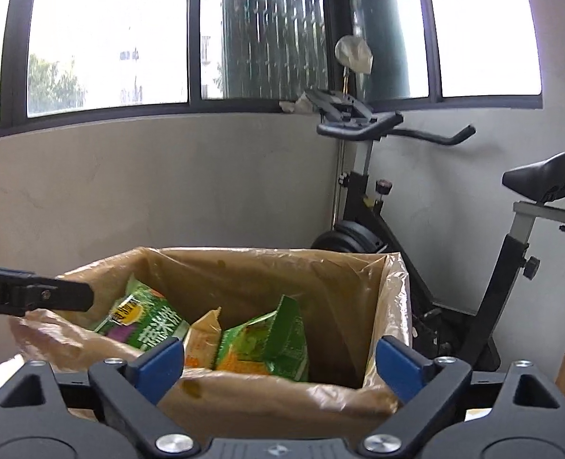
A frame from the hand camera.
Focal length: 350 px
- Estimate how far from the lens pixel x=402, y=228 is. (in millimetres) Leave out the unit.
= 1385
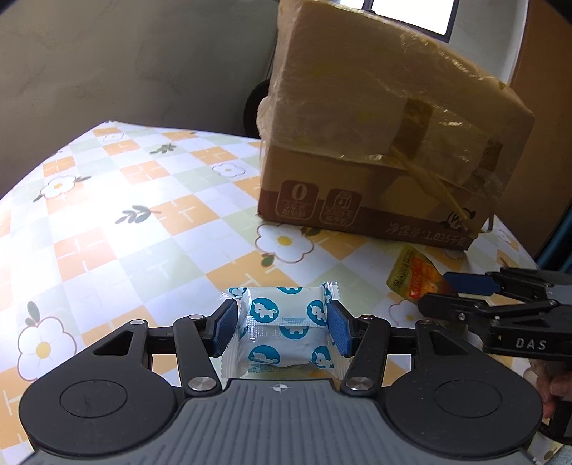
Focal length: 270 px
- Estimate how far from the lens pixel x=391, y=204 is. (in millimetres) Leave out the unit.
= 262
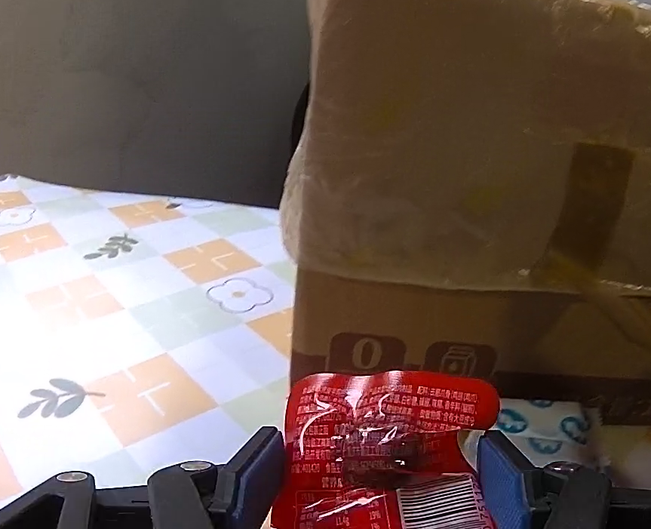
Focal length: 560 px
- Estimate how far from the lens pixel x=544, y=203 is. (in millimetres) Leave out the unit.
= 220
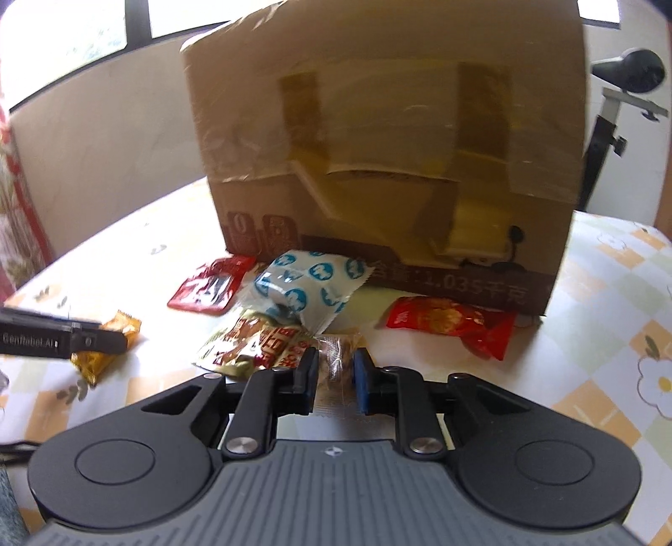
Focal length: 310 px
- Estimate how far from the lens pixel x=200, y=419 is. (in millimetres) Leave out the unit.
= 66
